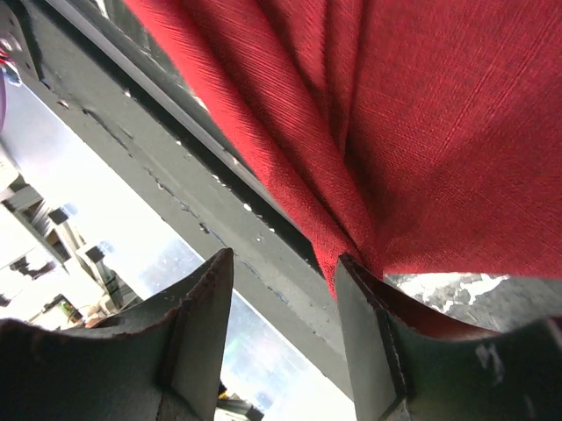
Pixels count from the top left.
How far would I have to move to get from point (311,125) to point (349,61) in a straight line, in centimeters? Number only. 2.4
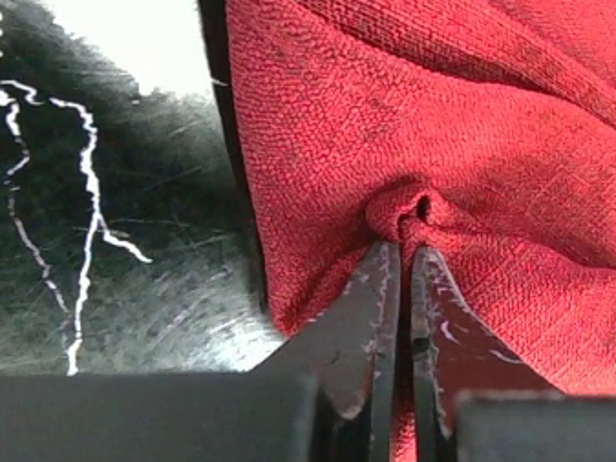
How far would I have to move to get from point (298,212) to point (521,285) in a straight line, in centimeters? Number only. 5.2
